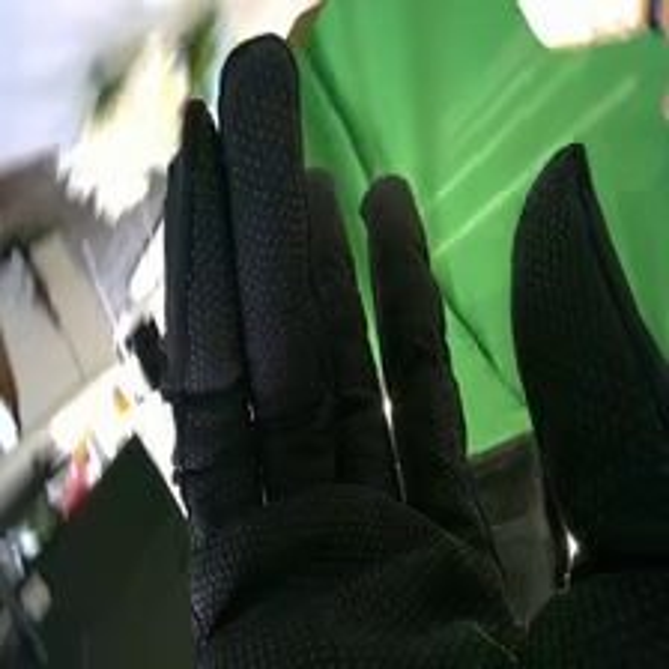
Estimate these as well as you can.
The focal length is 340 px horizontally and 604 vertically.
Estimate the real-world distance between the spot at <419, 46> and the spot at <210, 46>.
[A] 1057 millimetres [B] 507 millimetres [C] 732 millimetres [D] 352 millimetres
[A] 1057 millimetres
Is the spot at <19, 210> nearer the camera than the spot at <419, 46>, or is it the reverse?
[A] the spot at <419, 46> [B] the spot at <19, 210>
[A] the spot at <419, 46>
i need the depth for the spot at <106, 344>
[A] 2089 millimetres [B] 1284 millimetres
[A] 2089 millimetres
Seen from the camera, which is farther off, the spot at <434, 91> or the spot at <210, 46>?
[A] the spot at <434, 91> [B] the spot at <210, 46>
[A] the spot at <434, 91>
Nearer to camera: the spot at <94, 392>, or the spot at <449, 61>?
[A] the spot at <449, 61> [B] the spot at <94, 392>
[B] the spot at <94, 392>
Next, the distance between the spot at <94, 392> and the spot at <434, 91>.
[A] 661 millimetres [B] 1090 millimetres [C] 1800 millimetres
[B] 1090 millimetres
